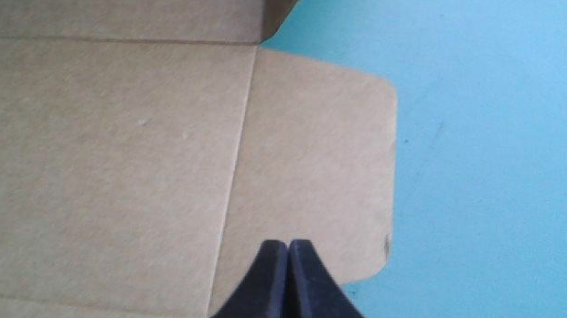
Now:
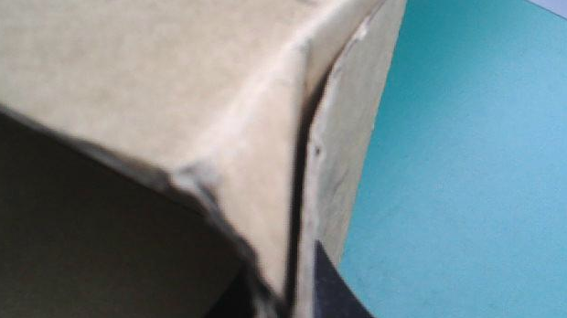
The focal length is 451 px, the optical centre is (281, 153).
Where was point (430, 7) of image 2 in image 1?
out of view
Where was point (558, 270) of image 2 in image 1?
[384, 28]
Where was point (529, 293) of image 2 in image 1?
[369, 42]
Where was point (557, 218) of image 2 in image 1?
[382, 2]
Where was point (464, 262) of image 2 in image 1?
[329, 33]
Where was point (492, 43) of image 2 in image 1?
out of view
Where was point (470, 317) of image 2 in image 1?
[336, 59]
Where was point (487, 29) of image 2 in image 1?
out of view
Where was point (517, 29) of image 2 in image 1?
out of view
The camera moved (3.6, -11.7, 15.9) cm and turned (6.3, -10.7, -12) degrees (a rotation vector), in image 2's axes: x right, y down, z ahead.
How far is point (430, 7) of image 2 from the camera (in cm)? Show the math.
Match in image 1: out of view, so can't triangulate
Depth ≈ 43.4 cm
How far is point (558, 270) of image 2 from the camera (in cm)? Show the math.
Match in image 1: (384, 28)
Lens distortion: small
Corrected for the turn = (384, 28) rotated by (-6.3, 10.7, 12) degrees = (494, 107)
Shift in y = 107 - 270 = -163 px
Pixels from centre = 107 - 153 = -46 px
Depth = (focal length × move down - pixels from centre × move ahead) / shift = (451 × (-11.7) - (-46) × 15.9) / (-163) = (-5276.7 - (-731.4)) / (-163) = -4545.3 / (-163) = 27.9 cm
